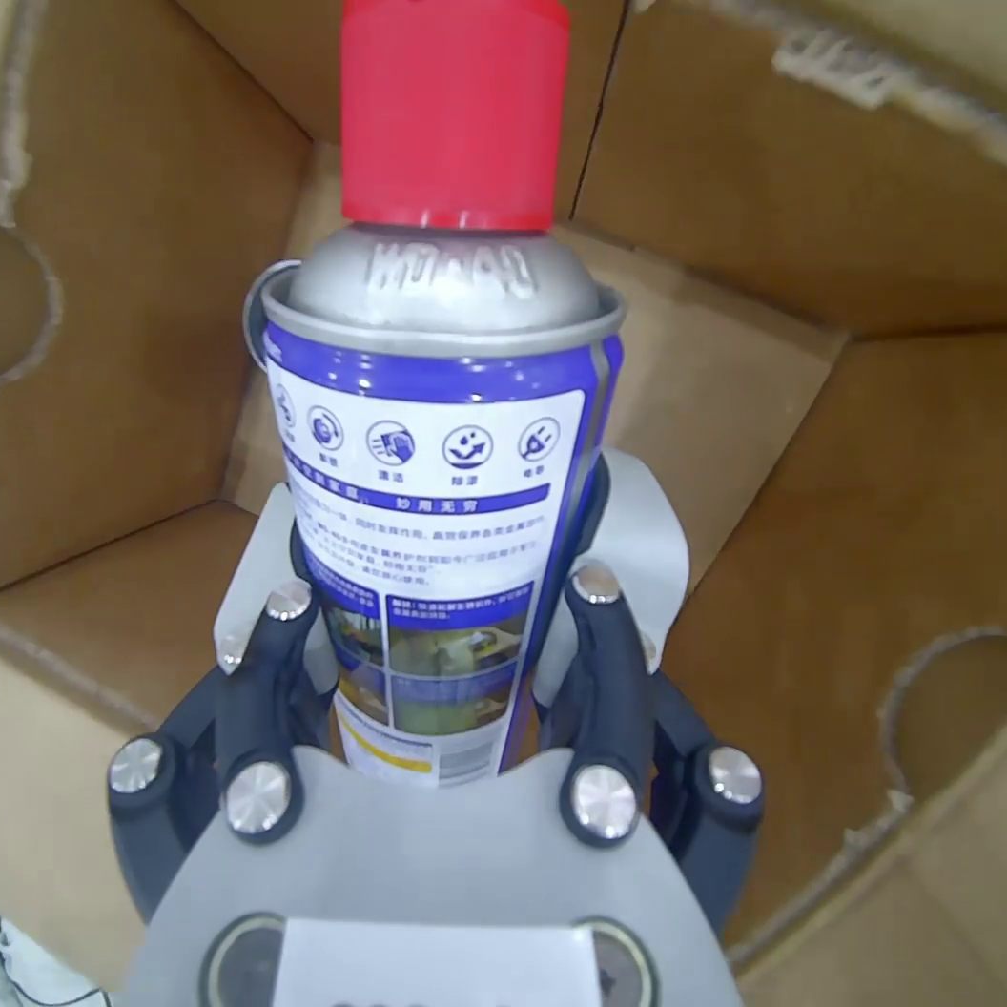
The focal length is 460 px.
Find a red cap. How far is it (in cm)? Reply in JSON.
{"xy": [450, 89], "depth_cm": 5.2}
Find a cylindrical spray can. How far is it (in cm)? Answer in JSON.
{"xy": [441, 365], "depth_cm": 5.7}
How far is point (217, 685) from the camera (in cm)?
7.9
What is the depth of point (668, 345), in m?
0.222
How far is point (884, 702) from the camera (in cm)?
12.5
